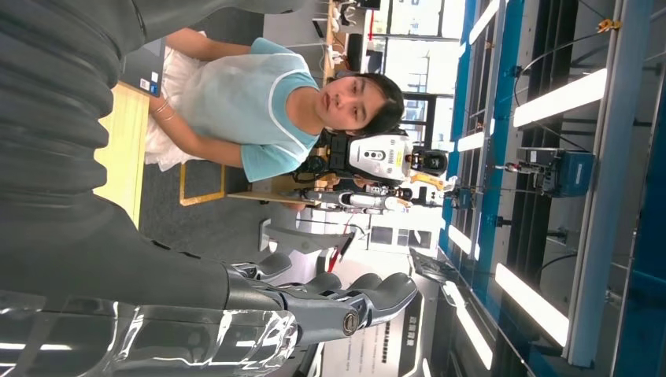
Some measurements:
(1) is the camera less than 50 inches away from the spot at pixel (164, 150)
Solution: yes
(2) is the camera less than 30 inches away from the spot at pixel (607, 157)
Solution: no
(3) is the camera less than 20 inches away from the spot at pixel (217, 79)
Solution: no
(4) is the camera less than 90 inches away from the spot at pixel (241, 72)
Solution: yes
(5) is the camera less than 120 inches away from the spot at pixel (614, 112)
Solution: yes
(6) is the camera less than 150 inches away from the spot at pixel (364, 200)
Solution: yes
